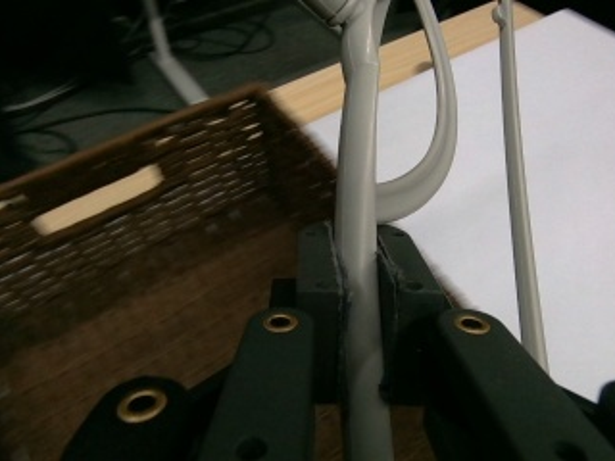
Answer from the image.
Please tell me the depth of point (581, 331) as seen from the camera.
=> About 33.1 centimeters.
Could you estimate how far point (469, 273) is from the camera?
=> About 36.3 centimeters.
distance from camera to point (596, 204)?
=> About 41.0 centimeters.
